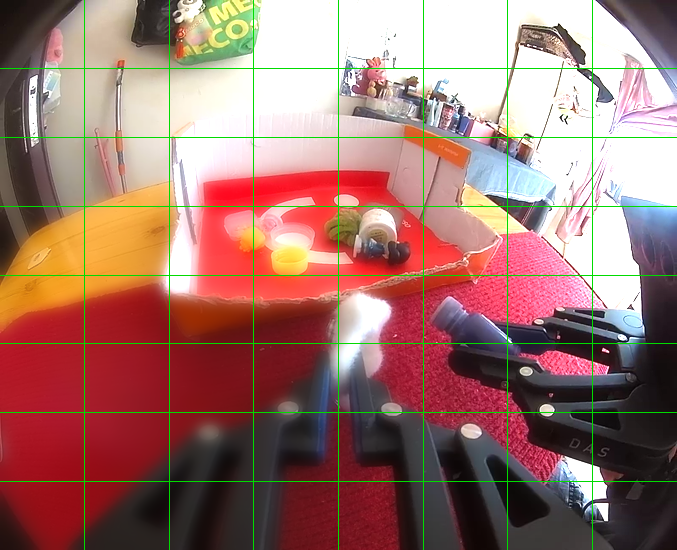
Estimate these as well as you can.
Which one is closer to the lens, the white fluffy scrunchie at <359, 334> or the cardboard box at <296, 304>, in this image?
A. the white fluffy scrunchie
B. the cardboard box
A. the white fluffy scrunchie
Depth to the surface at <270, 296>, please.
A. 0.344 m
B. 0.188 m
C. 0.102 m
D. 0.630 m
B. 0.188 m
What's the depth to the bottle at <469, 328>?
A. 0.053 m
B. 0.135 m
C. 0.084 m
B. 0.135 m
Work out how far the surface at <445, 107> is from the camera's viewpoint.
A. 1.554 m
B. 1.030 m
B. 1.030 m
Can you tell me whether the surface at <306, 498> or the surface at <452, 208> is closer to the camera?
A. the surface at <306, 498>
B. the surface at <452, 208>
A. the surface at <306, 498>
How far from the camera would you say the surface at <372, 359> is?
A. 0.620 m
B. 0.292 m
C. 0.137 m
C. 0.137 m
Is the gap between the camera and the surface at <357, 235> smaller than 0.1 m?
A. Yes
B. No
B. No
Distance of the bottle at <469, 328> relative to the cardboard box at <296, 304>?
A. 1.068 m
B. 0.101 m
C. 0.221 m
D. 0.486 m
B. 0.101 m
